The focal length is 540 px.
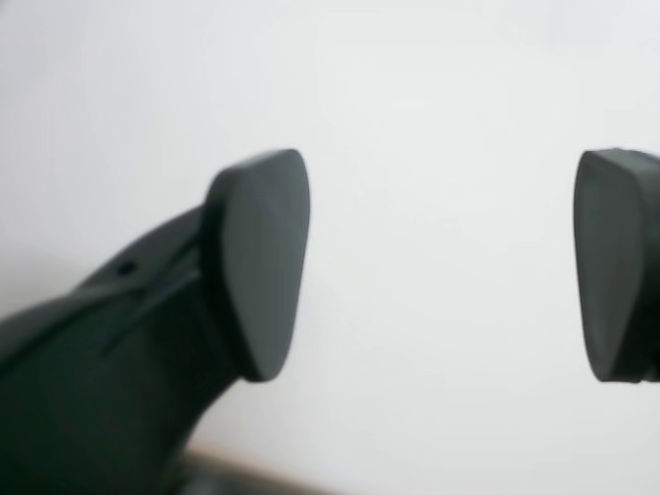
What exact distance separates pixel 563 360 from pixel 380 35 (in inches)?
7.27

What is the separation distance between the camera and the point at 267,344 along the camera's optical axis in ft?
0.326

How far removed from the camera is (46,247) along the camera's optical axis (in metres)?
0.291

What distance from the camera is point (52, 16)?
37.7cm

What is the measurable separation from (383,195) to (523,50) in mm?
98

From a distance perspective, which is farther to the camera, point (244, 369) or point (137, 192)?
point (137, 192)

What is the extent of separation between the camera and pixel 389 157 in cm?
24.2

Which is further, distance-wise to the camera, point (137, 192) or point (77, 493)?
point (137, 192)

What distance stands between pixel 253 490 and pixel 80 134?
0.211m

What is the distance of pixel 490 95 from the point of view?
0.774 feet

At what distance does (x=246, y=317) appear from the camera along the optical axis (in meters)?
0.092

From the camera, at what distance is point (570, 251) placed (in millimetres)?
196

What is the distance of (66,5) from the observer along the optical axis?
37.8cm

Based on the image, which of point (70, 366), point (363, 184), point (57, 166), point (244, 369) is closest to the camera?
point (70, 366)

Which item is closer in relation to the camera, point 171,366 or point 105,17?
point 171,366

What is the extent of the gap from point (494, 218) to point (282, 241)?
0.132 meters

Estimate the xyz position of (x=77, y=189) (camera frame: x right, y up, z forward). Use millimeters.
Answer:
(-121, 30, 301)

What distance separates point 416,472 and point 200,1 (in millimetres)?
286

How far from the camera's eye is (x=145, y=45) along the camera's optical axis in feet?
1.095

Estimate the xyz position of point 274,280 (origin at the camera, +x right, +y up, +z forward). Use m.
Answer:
(-0.009, -0.006, 0.102)

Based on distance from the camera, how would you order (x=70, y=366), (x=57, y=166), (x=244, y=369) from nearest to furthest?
(x=70, y=366) → (x=244, y=369) → (x=57, y=166)

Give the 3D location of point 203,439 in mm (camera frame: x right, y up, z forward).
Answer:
(-45, -71, 222)

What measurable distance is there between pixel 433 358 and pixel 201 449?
9.3 centimetres
